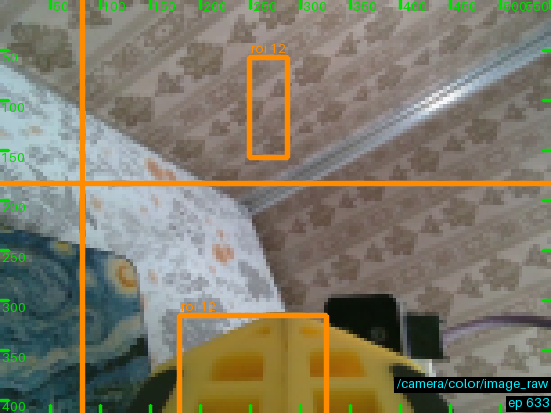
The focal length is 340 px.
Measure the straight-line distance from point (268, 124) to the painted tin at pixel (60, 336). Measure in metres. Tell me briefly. They're about 0.547 m apart.
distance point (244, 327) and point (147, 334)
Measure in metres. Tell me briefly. About 0.320 m.
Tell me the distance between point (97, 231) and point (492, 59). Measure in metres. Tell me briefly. roughly 0.851 m
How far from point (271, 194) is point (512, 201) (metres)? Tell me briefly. approx 0.532 m
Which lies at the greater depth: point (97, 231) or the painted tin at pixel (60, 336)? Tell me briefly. I'd go with point (97, 231).
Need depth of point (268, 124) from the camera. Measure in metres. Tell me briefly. That's 0.672 m.
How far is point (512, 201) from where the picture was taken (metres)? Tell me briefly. Roughly 0.675 m.
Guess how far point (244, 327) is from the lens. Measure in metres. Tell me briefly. 0.082 m from the camera.
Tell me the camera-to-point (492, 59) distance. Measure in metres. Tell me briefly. It's about 0.740 m away.
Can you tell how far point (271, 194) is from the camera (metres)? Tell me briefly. About 0.871 m.
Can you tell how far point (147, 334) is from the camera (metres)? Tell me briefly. Looks like 0.354 m.
